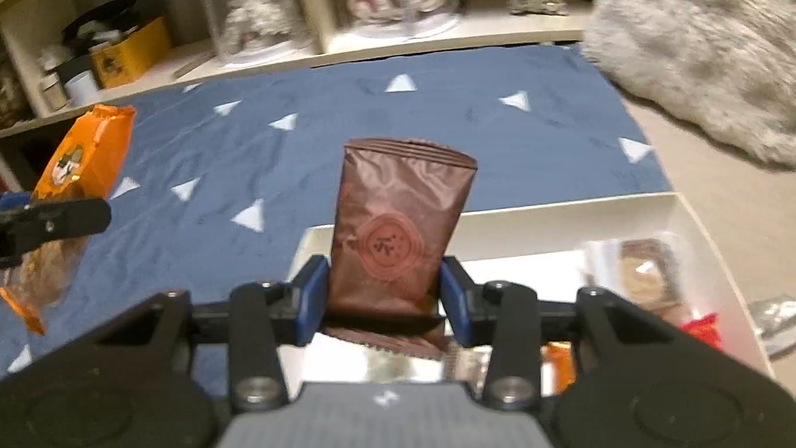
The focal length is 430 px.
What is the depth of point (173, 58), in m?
0.82
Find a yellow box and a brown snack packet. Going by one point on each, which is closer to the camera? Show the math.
Yellow box: pixel (127, 60), depth: about 74.0 cm
Brown snack packet: pixel (403, 193), depth: about 14.0 cm
Depths: 14.0 < 74.0
Answer: brown snack packet
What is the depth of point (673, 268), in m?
0.26
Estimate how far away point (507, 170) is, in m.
0.42
